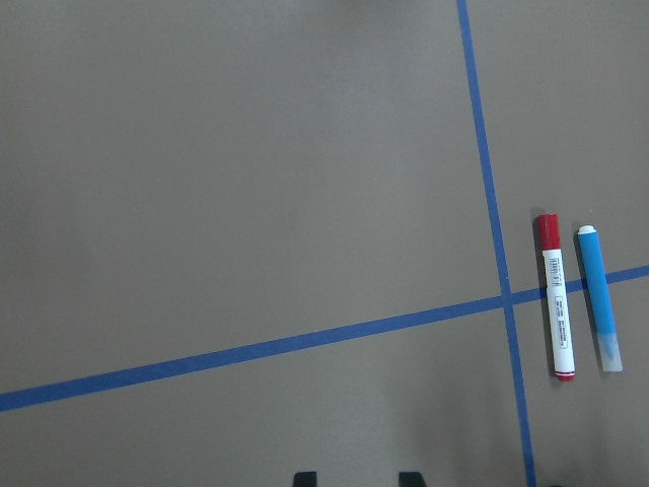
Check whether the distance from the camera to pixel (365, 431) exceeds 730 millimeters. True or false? false
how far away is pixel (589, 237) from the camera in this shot 41.9 centimeters
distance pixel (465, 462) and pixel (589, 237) 22.2 centimeters
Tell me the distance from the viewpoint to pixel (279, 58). 33.7 centimeters
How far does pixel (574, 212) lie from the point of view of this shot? 43.0 centimeters
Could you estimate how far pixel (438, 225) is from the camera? 37.6 centimeters
